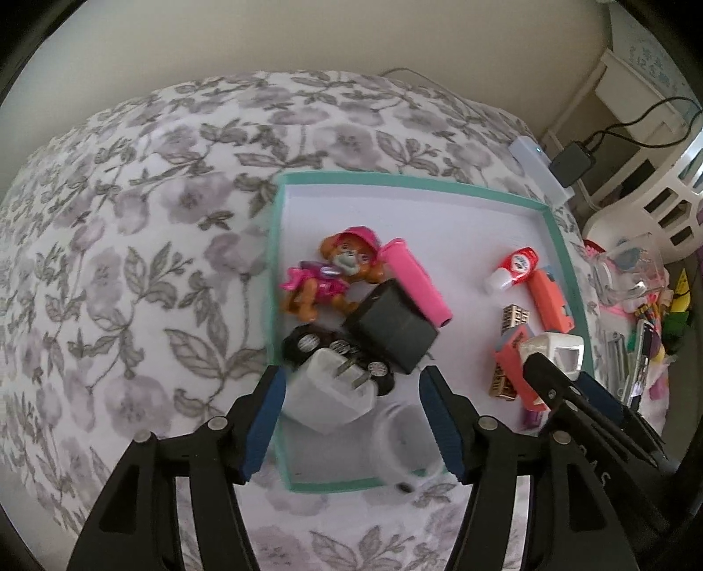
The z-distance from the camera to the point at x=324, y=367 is 142 mm.
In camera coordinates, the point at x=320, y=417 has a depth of 147 mm.
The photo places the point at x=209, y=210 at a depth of 207 mm.
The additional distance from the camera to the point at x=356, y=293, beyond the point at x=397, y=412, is 27 mm.
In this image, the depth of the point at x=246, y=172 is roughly 218 mm.
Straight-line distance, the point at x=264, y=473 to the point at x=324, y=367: 99 mm.
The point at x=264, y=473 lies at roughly 157 mm from the camera.
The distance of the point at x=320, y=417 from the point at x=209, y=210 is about 194 mm.
